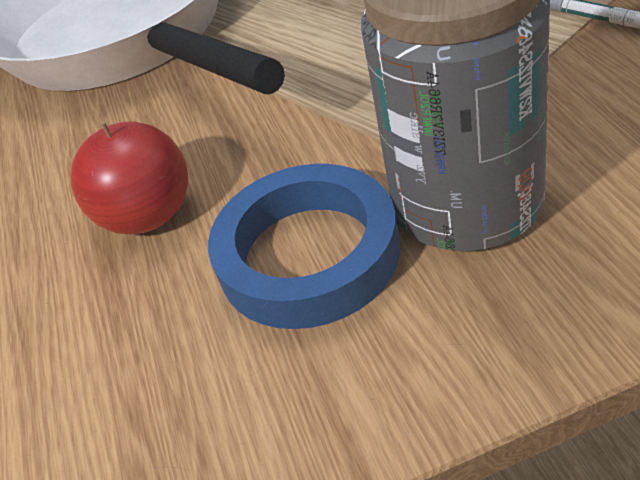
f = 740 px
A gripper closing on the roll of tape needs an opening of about 10 cm.
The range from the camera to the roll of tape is 38 cm.
